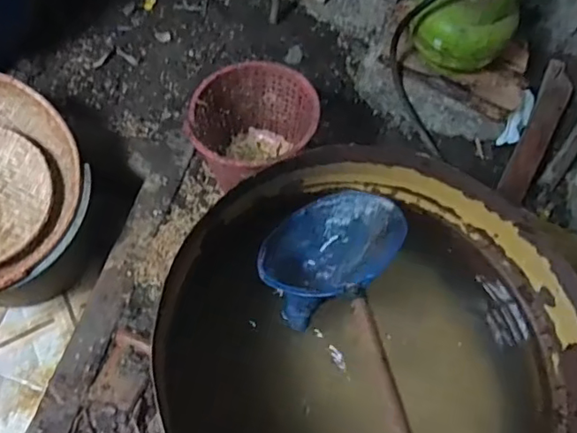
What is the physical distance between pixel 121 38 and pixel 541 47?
4.044 ft

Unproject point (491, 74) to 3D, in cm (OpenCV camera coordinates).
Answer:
(55.9, -39.5, 159.8)

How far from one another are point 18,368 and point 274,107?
0.930m

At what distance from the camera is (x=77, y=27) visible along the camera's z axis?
5.488 ft

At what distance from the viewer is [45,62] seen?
5.167 ft

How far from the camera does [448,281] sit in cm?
100.0

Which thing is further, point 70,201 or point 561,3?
point 561,3

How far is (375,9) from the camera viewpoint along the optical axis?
1.724 m

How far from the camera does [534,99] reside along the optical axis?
163.7 cm

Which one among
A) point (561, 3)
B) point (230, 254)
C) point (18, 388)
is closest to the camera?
point (230, 254)

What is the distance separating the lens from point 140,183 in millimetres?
1488

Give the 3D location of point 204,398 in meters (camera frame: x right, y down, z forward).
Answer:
(-0.146, 0.312, 0.978)

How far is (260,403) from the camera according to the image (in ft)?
3.263

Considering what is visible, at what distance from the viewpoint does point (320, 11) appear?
69.35 inches

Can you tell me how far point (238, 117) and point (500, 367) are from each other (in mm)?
868

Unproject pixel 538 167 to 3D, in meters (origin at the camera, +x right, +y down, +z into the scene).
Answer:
(0.674, -0.135, 1.585)

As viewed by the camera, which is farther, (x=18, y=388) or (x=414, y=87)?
(x=414, y=87)

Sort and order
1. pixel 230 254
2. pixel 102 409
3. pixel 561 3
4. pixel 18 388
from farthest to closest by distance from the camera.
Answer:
pixel 561 3 > pixel 18 388 > pixel 102 409 > pixel 230 254

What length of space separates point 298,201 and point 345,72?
0.839 metres

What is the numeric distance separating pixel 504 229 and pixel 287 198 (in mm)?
331

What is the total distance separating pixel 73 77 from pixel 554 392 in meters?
1.389

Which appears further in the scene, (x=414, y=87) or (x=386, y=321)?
(x=414, y=87)

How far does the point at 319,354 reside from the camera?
978mm
